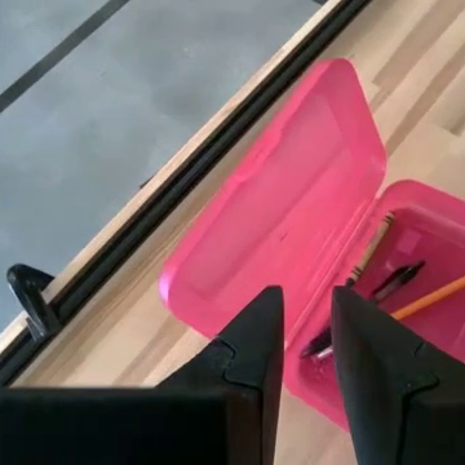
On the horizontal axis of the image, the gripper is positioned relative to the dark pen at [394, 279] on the left.
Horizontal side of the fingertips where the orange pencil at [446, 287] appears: right
